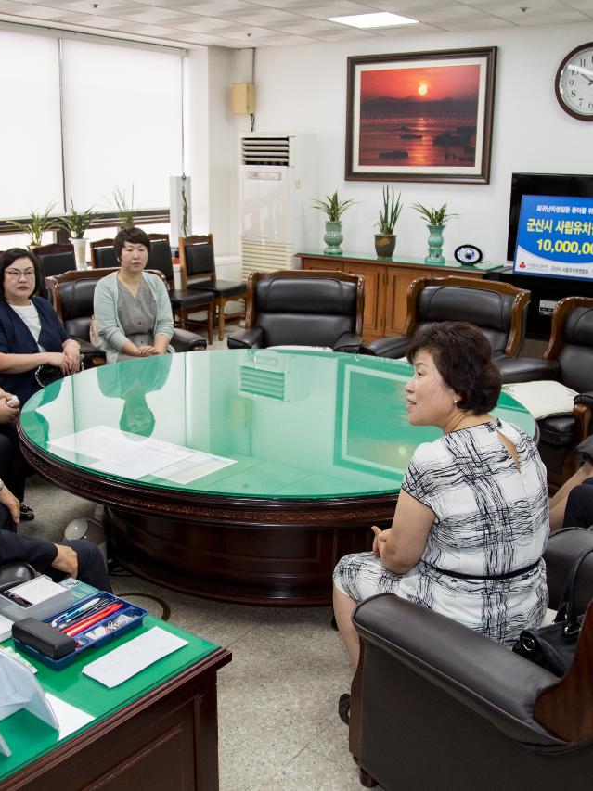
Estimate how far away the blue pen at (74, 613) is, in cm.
165.7
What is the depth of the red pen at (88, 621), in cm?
164.5
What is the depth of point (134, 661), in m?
1.55
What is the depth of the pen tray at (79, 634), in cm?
160.1
